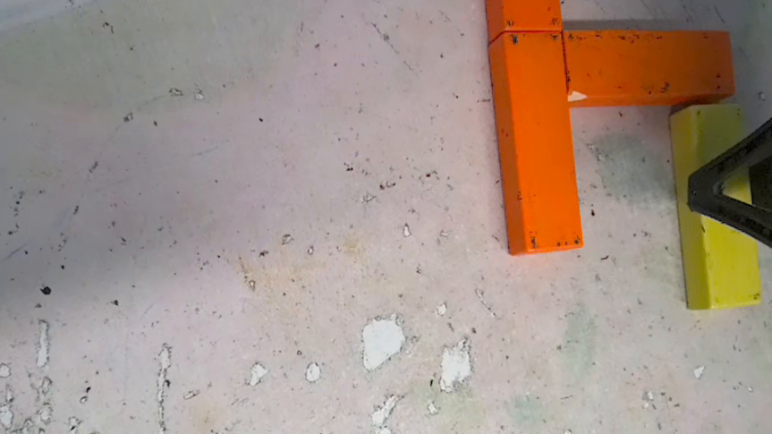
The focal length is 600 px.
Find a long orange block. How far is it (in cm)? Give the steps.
Location: (622, 66)
Edges: (648, 32), (650, 105)
Apparent size = sqrt((650 - 648)^2 + (105 - 32)^2) = 73 px
Physical size: about 3.1 cm
Depth = focal length * physical size / apparent size = 600 * 3.1 / 73 = 25.5 cm
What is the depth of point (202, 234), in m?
0.239
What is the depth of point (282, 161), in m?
0.247
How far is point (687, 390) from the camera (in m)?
0.289
